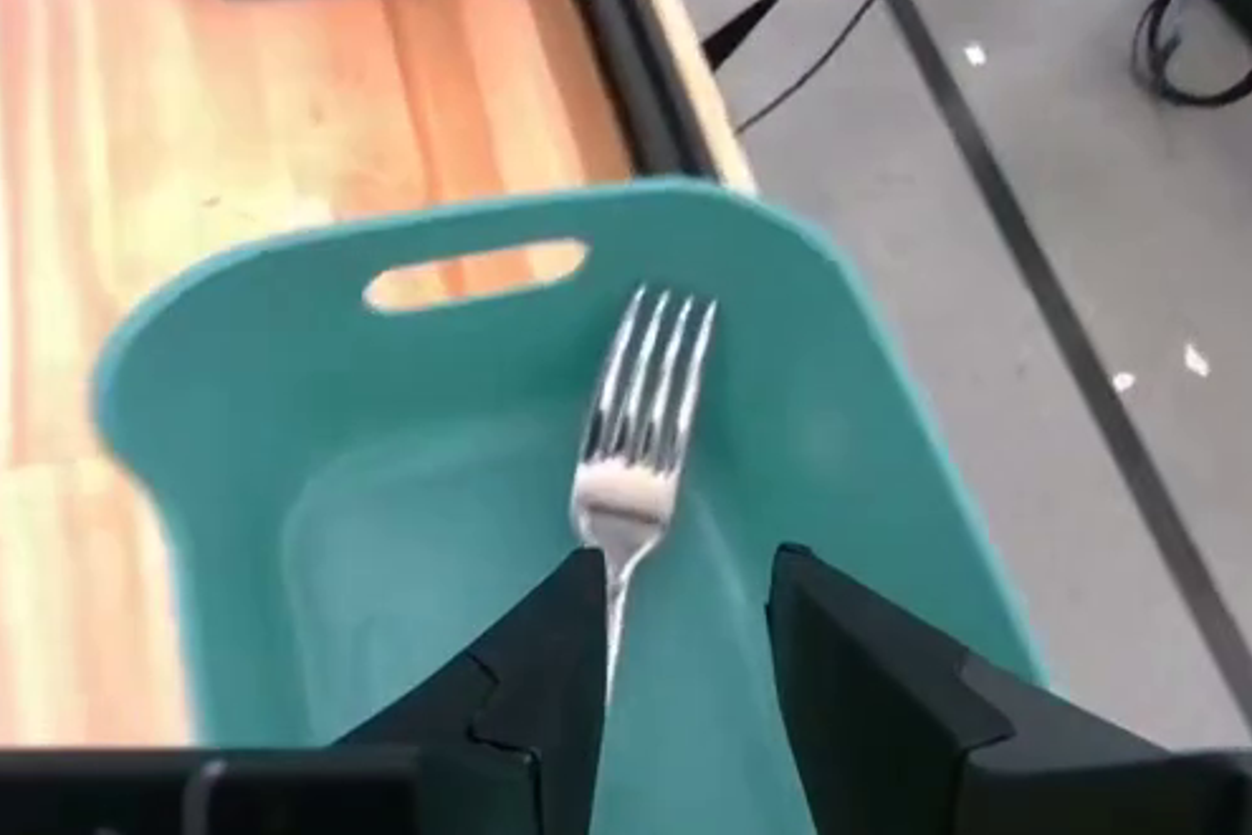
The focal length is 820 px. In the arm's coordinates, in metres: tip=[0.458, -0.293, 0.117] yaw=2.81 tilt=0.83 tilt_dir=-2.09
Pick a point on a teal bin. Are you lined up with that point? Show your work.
Teal bin: pixel (340, 433)
Spot straight below the gripper: (580, 693)
Offset right in the picture ≈ -0.064 m
Offset up in the picture ≈ 0.057 m
Picture right, in the arm's axes = (cos(yaw), sin(yaw)) = (cos(2.81), sin(2.81)) = (-0.946, 0.326)
Picture up, in the arm's axes = (-sin(yaw), cos(yaw)) = (-0.326, -0.946)
Move = offset right × picture right + offset up × picture up = -0.064 × (-0.946, 0.326) + 0.057 × (-0.326, -0.946) = (0.042, -0.075) m
New position = tip + move = (0.458, -0.293) + (0.042, -0.075) = (0.500, -0.368) m
Distance to move = √(0.042² + (-0.075)²) = 0.086 m
Lined up (within 0.02 m)? 0.086 ≥ 0.02, so no
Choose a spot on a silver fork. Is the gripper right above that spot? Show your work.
Silver fork: pixel (633, 444)
Spot straight below the gripper: (580, 693)
Offset right in the picture ≈ 0.007 m
Offset up in the picture ≈ 0.055 m
Picture right, in the arm's axes = (cos(yaw), sin(yaw)) = (cos(2.81), sin(2.81)) = (-0.946, 0.326)
Picture up, in the arm's axes = (-sin(yaw), cos(yaw)) = (-0.326, -0.946)
Move = offset right × picture right + offset up × picture up = 0.007 × (-0.946, 0.326) + 0.055 × (-0.326, -0.946) = (-0.025, -0.050) m
New position = tip + move = (0.458, -0.293) + (-0.025, -0.050) = (0.433, -0.343) m
Distance to move = √((-0.025)² + (-0.050)²) = 0.056 m
Lined up (within 0.02 m)? 0.056 ≥ 0.02, so no
